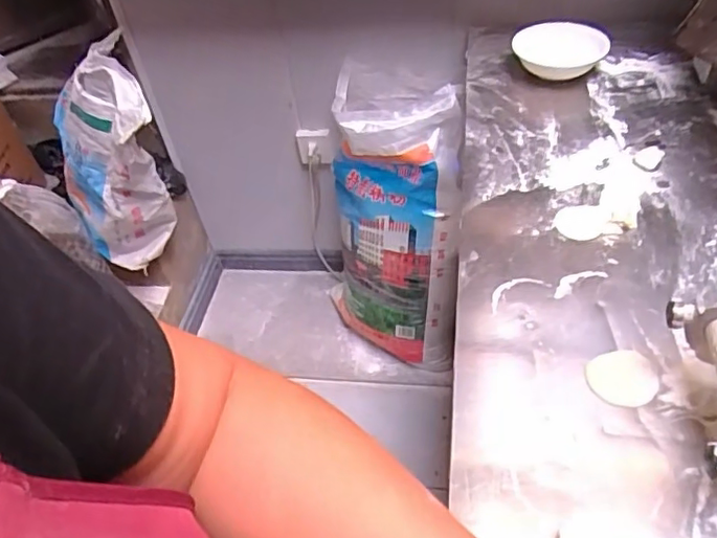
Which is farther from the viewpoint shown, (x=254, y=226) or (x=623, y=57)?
(x=254, y=226)

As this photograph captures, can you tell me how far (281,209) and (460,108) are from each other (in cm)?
70.8

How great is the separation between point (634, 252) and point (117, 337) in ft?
2.325

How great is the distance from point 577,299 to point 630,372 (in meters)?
0.118

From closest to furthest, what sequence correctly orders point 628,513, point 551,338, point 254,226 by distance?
point 628,513 → point 551,338 → point 254,226

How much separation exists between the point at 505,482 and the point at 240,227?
140.6 cm

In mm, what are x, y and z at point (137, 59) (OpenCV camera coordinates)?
(-549, -522, 1509)

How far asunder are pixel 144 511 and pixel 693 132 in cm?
99.2

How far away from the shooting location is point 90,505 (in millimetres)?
215

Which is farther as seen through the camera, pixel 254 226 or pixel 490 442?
pixel 254 226

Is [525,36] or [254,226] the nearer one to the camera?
[525,36]

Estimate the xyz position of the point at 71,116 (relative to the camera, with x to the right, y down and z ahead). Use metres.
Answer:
(-0.600, -0.319, 1.270)

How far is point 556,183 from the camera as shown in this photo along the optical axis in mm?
901

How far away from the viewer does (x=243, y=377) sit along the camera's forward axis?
1.072 feet

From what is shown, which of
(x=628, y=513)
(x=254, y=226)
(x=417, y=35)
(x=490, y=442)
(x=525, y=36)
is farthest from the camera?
(x=254, y=226)

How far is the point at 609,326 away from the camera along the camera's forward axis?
28.33 inches

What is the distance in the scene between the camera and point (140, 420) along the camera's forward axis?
0.263 metres

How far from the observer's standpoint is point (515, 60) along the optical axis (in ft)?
3.635

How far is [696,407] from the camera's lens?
630mm

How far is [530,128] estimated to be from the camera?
1.004 meters

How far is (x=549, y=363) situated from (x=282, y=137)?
1.077 metres

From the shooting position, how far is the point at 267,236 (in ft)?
6.119

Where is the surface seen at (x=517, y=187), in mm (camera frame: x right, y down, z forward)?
(238, -121, 906)
